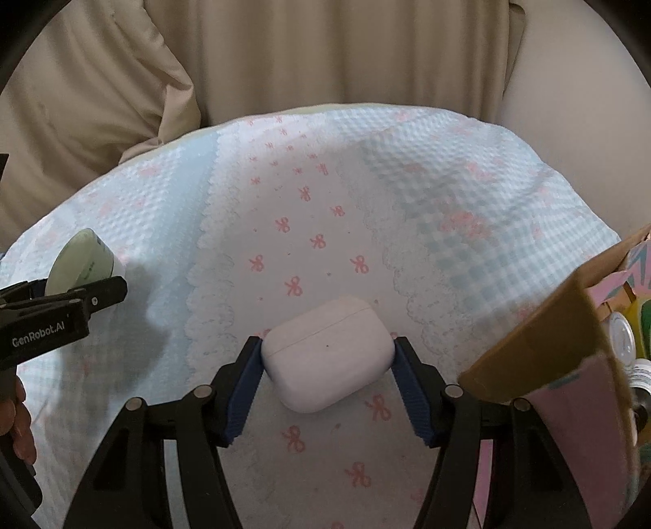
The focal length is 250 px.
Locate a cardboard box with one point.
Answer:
(541,350)

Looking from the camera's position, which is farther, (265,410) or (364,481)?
(265,410)

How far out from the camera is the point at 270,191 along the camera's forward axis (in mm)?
223

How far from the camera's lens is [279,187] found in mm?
226

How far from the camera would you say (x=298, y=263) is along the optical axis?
0.170m

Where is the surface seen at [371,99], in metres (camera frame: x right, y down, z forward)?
(0.117, -0.467, 0.525)

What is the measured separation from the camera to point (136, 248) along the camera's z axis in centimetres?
19.2

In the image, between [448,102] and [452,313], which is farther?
[448,102]

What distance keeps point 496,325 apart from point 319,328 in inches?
4.80

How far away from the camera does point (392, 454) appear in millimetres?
98

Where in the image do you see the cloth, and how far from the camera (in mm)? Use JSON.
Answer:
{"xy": [309, 227], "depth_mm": 190}

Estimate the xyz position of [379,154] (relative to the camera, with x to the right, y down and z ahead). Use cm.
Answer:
(6.2, -14.3, 26.1)

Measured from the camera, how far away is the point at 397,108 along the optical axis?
37.9cm

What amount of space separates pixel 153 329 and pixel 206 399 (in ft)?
0.375

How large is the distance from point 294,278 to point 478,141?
0.375 m

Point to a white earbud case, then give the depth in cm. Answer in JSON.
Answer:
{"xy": [328, 352], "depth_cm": 9.8}

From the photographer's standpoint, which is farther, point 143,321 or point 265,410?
point 143,321

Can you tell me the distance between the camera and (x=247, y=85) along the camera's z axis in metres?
0.416

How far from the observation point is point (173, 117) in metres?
0.353

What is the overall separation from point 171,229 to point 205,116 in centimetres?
41.3
